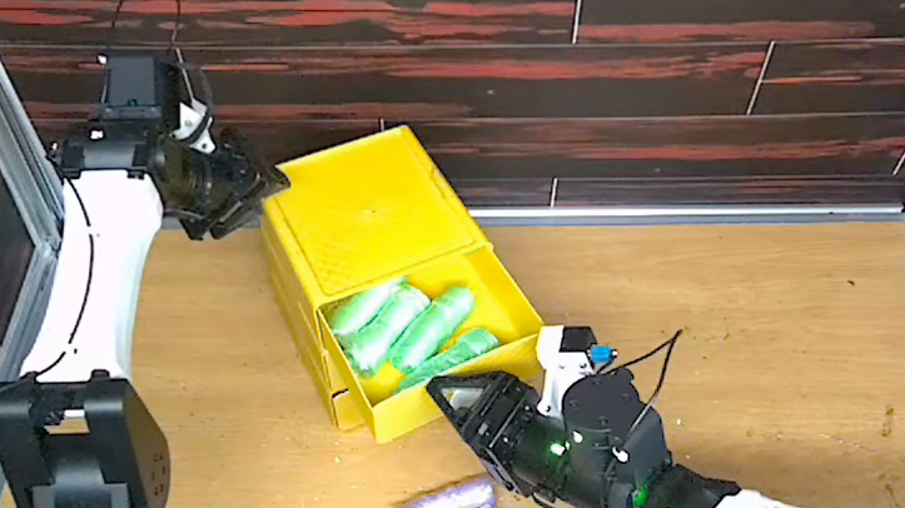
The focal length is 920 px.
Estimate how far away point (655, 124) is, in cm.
114.4
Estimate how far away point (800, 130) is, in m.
1.161
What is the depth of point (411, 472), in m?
0.997
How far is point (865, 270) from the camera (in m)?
1.181
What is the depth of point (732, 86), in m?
1.097
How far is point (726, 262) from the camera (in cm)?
119.5
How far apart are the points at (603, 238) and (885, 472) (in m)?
0.430
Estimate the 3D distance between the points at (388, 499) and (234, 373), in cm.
25.3
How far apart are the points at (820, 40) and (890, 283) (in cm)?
32.7
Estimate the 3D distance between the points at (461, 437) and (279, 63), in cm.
54.1
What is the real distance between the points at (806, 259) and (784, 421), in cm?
25.9
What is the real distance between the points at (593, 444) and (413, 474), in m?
0.378
